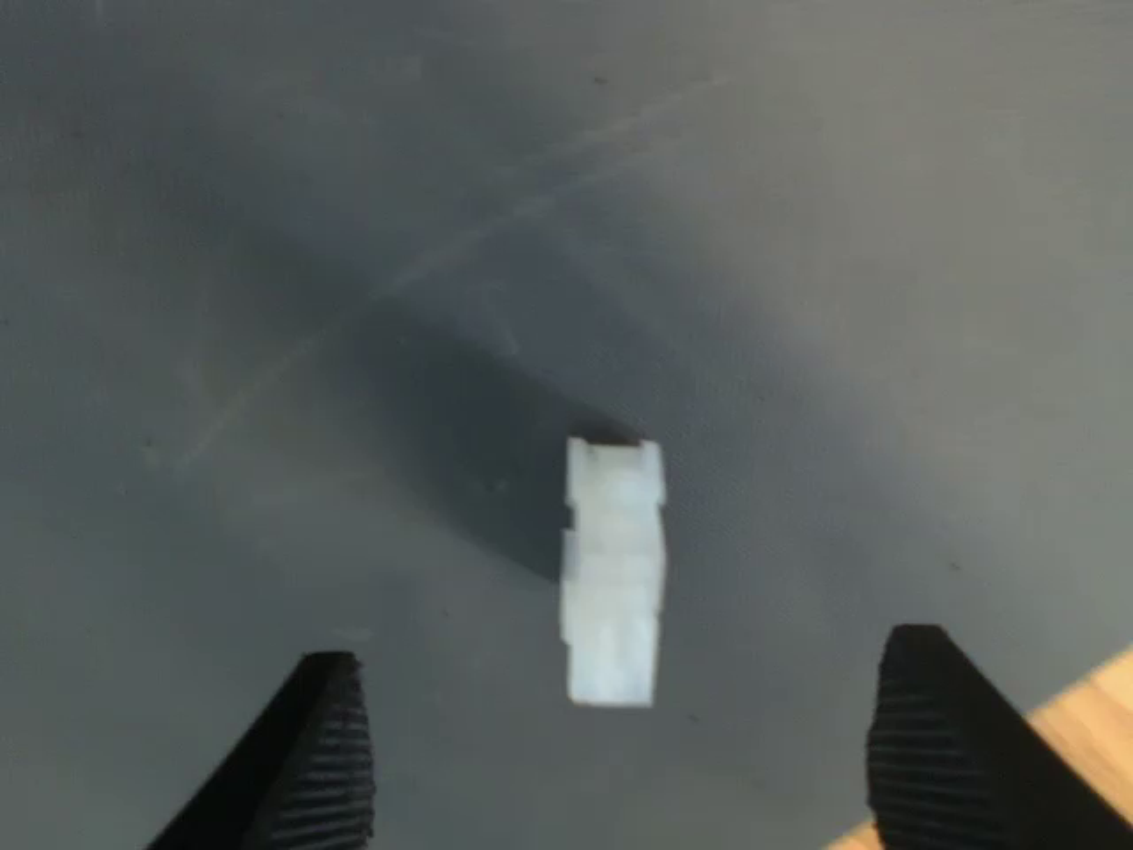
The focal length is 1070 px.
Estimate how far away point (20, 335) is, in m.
0.135
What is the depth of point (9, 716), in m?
0.164
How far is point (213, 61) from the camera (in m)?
0.120
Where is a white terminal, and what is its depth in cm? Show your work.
Pixel: (611, 602)
Edges: (607, 706), (619, 446)
Span in pixels = sqrt((619 - 607)^2 + (706 - 446)^2) = 260 px
Physical span: about 3.2 cm
Distance from the camera = focal length * physical span / span in pixels = 1070 * 3.2 / 260 = 13.2 cm
